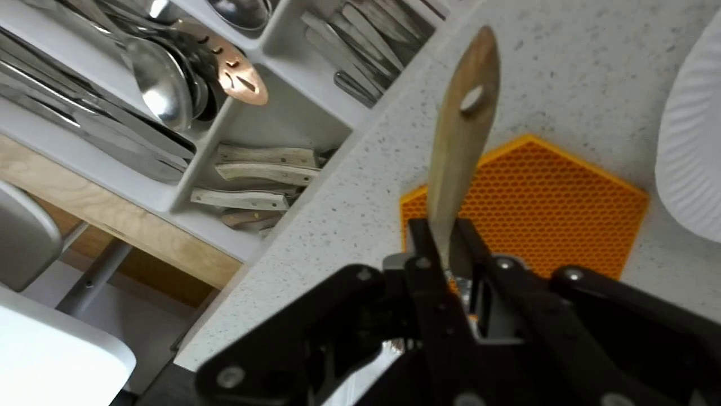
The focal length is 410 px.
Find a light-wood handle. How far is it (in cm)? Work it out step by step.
Location: (466, 114)
Endpoints: (435, 137), (482, 152)
Size in pixels = sqrt((482 - 435)^2 + (152 - 137)^2) = 49 px
True size ≈ 1.8 cm
Distance = focal length * true size / size in pixels = 410 * 1.8 / 49 = 15.1 cm
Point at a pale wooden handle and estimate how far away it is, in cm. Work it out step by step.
Location: (299, 157)
Endpoints: (217, 153), (316, 158)
Size in pixels = sqrt((316 - 217)^2 + (158 - 153)^2) = 99 px
True size ≈ 11.3 cm
Distance = focal length * true size / size in pixels = 410 * 11.3 / 99 = 46.8 cm
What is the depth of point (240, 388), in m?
0.08
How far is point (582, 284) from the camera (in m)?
0.12
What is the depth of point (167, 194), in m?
0.50
